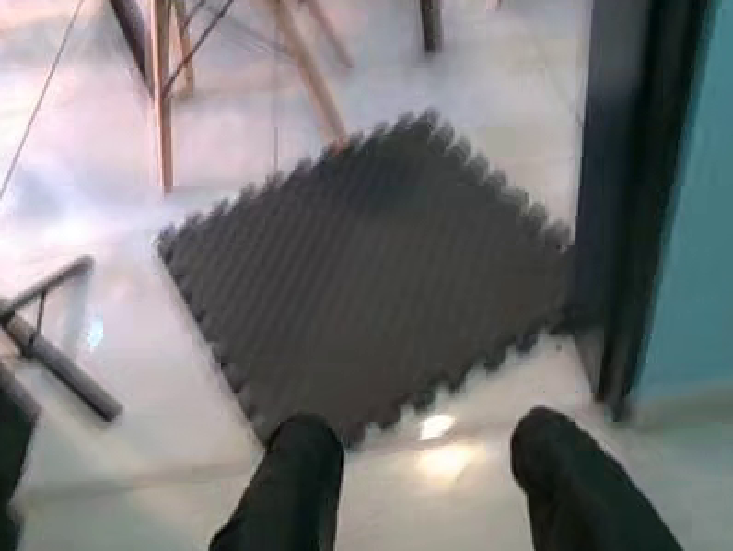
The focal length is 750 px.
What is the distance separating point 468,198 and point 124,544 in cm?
65.1

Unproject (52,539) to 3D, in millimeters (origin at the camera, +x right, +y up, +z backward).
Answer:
(-358, -301, -847)

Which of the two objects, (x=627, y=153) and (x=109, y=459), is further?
(x=109, y=459)

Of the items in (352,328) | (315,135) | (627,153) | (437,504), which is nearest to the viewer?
(627,153)

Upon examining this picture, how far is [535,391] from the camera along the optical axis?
2.924 feet

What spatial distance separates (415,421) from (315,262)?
0.292m

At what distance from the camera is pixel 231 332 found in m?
1.008

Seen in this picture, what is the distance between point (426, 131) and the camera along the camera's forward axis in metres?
1.226

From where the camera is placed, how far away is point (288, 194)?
1.180 m

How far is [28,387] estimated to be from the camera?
1002mm

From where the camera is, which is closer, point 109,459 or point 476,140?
point 109,459

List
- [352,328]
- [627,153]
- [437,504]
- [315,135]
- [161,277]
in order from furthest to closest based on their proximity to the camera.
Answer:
1. [315,135]
2. [161,277]
3. [352,328]
4. [437,504]
5. [627,153]

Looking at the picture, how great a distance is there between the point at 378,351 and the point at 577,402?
0.817 feet

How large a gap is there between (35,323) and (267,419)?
41.6 cm

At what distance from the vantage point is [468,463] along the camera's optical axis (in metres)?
0.838

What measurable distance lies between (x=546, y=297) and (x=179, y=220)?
23.06 inches

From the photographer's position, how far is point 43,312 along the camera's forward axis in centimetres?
110.5

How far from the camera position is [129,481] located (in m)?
0.886

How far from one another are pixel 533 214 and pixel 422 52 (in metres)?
0.503

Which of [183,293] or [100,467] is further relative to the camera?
[183,293]

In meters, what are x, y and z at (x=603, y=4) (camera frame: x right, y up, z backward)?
(0.204, 0.232, -0.666)

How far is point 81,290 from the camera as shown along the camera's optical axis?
113.0cm

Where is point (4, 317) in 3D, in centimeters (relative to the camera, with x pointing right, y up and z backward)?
(-46.3, -5.5, -97.2)
